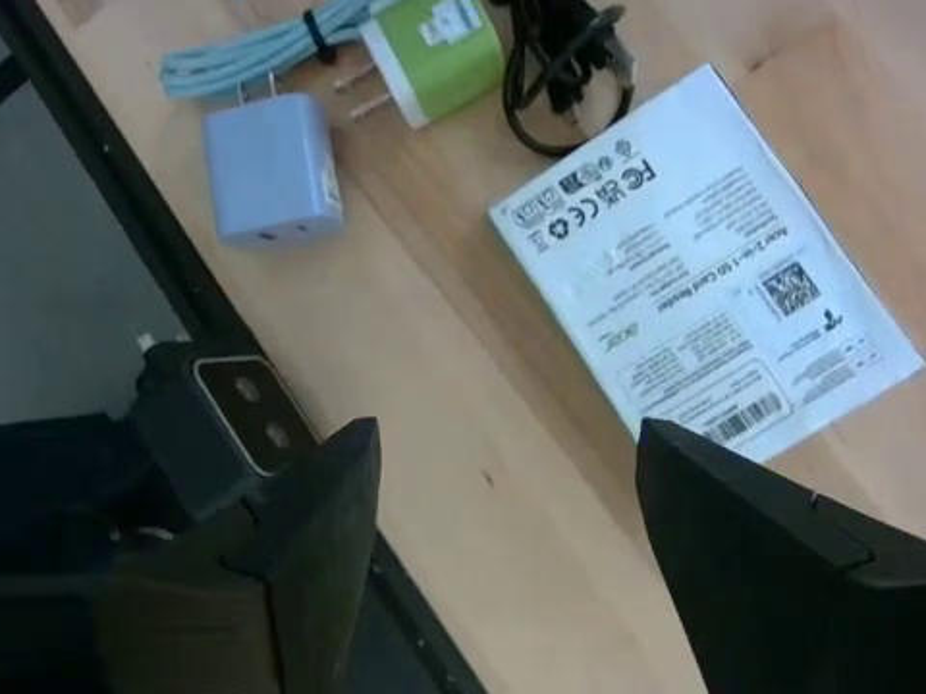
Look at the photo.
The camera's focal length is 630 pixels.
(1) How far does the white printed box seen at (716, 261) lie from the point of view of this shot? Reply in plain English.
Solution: Depth: 7.7 in.
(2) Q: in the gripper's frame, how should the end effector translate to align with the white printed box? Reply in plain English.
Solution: It needs 2.7 in to the right and 0.5 in up.
